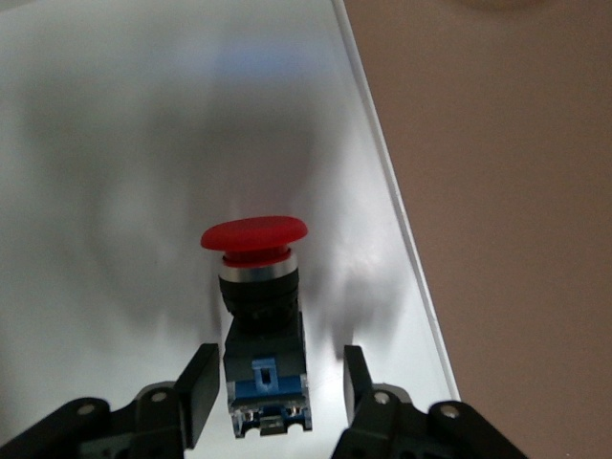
- How far back from the lens is pixel [114, 54]? I need it in centimetres. Just the number.
= 15.4
- Less than 10 centimetres from the camera: is that where pixel [264, 284] is? (yes/no)
= No.
- What's the distance to pixel [181, 185] from the camera position? I need it in centimetres. Just the number.
= 15.9
- What's the camera depth reading for pixel [142, 257]? I need it in centimetres. Just the number.
= 16.2
- Estimate the distance that separates pixel [264, 284] and pixel [362, 115]. I need it in centimetres. Just the number.
= 8.3
- Compute the norm of the vector from pixel [181, 185] to pixel [204, 160]. I need it in centimetres. Just the number.
= 1.5
